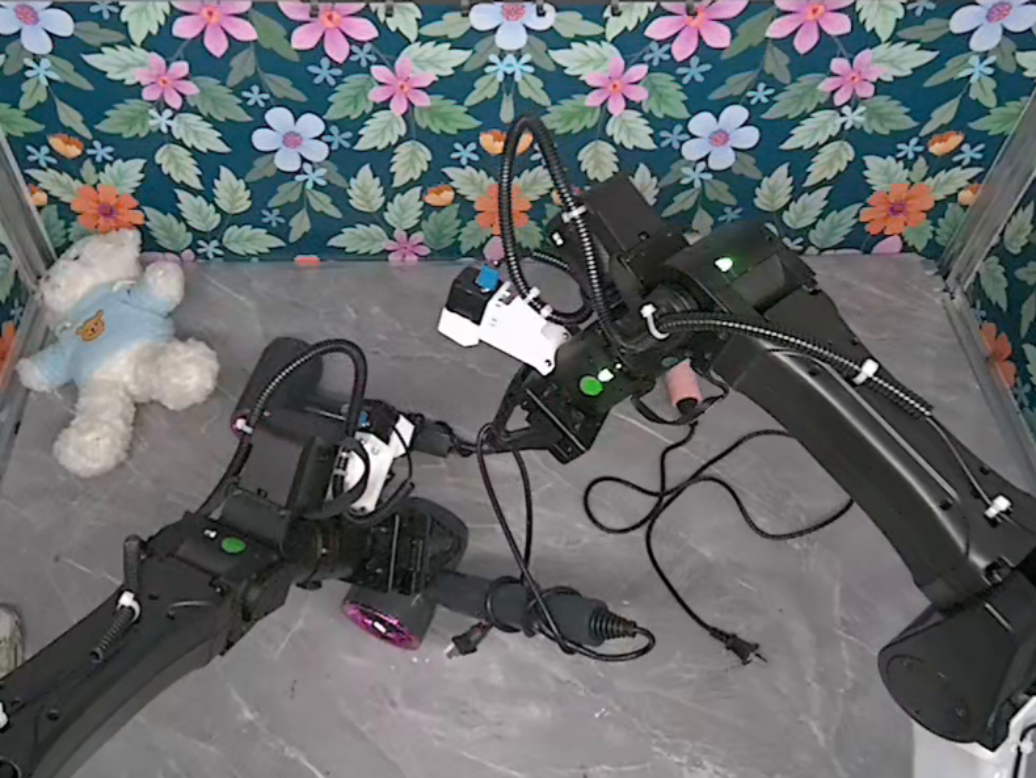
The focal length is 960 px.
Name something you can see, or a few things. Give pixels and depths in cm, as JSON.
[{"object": "white teddy bear blue shirt", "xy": [117, 341], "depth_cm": 105.2}]
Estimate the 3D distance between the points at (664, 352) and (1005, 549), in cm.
20.1
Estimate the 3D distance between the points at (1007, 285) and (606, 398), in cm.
78.2
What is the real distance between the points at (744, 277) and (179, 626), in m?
0.381
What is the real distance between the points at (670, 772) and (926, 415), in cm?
48.3
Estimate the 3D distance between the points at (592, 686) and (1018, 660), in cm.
48.2
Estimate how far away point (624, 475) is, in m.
1.025
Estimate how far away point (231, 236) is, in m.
1.231
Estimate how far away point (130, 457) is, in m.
1.022
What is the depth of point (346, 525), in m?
0.737
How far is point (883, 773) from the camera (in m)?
0.846
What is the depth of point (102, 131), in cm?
110.6
